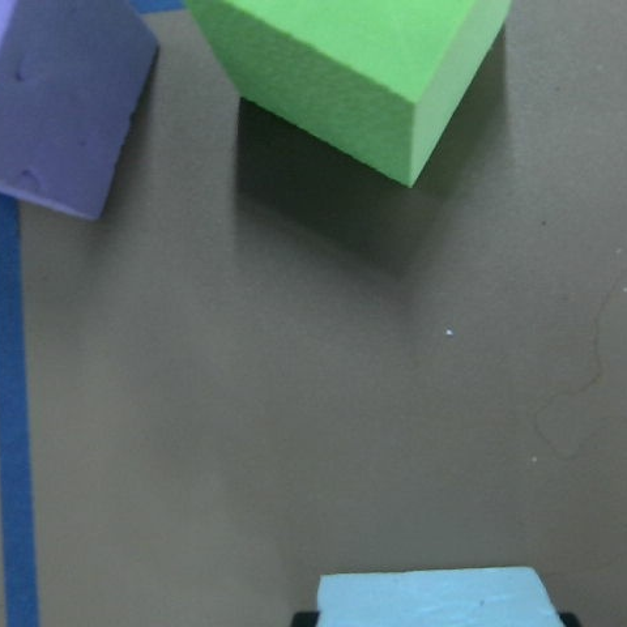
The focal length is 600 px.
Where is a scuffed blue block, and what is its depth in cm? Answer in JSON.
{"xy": [474, 597], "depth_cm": 15.7}
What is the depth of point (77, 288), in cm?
18.9
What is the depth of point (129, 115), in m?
0.19
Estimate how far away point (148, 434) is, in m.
0.19
